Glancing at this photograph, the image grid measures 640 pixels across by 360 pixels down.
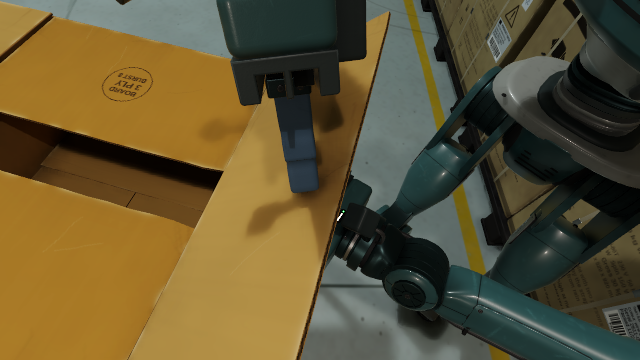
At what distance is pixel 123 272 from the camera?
299mm

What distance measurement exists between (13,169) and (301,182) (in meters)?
0.500

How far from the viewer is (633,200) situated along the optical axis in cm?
53.6

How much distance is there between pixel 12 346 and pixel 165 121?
25.1 centimetres

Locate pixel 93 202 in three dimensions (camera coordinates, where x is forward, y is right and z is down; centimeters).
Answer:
(33.2, -23.4, 2.3)

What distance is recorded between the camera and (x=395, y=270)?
33.2 centimetres

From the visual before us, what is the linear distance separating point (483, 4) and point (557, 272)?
1325 millimetres

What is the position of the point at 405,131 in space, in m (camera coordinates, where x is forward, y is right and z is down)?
(1.642, 0.436, -0.247)

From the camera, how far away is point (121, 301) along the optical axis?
11.26 inches

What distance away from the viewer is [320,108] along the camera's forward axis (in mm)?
305

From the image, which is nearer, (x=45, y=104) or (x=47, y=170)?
(x=45, y=104)

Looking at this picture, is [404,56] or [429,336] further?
[404,56]

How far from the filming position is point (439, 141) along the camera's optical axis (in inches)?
27.76

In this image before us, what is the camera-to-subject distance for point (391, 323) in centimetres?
117.8

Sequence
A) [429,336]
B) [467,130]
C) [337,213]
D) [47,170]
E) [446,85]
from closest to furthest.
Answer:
[337,213] → [47,170] → [429,336] → [467,130] → [446,85]

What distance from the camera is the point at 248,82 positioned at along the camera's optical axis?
0.463 feet

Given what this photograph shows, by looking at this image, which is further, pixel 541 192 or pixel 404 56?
pixel 404 56

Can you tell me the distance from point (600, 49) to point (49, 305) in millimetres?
622

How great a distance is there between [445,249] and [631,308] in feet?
1.986

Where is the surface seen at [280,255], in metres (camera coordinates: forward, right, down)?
(0.222, -0.027, 0.052)

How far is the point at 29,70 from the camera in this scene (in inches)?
16.44

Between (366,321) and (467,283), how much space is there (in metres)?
0.950

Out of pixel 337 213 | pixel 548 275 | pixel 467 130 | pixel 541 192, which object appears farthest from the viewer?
pixel 467 130
